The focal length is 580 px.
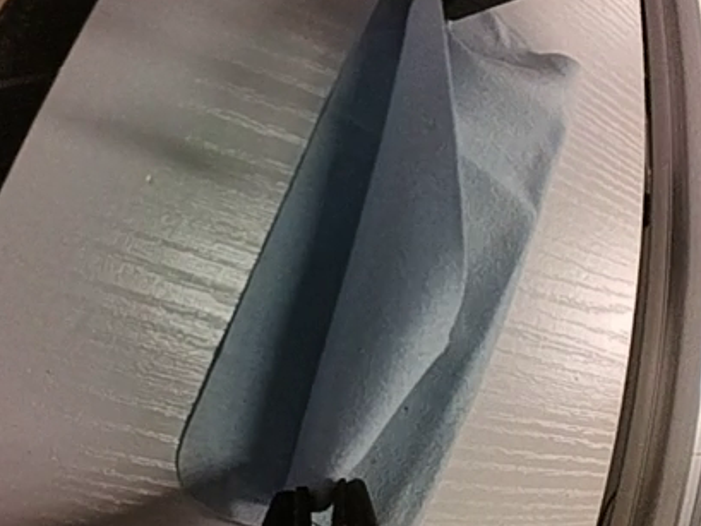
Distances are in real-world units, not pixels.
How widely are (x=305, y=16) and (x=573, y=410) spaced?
0.125 m

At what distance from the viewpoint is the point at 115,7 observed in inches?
3.90

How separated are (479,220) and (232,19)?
0.074 metres

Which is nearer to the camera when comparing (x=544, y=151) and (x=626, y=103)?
(x=544, y=151)

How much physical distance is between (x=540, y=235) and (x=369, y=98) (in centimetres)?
6.1

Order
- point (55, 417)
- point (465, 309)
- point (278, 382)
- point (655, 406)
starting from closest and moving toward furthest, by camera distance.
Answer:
point (55, 417) → point (278, 382) → point (465, 309) → point (655, 406)

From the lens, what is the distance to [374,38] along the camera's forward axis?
0.129 m

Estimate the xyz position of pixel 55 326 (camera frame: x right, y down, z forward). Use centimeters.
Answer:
(-5.0, 1.2, 9.1)

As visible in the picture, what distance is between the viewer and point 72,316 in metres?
0.093

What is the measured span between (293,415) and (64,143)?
0.221ft

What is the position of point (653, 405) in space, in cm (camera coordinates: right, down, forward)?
(10.2, 4.9, 17.5)

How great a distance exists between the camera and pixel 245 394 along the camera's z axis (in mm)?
108

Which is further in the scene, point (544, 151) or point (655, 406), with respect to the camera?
point (655, 406)

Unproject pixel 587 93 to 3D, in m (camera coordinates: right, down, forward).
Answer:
(0.075, -0.052, 0.169)

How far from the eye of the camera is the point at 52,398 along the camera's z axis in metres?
0.090

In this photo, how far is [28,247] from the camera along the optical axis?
0.294 feet

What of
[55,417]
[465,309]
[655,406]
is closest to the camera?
[55,417]

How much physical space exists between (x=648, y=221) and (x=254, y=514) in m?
0.155

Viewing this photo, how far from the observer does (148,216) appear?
101mm

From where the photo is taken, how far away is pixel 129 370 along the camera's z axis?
0.097m

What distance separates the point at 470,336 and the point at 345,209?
0.142 ft

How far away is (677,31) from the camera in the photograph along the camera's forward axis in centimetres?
20.2

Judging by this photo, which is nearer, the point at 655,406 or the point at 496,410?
the point at 496,410
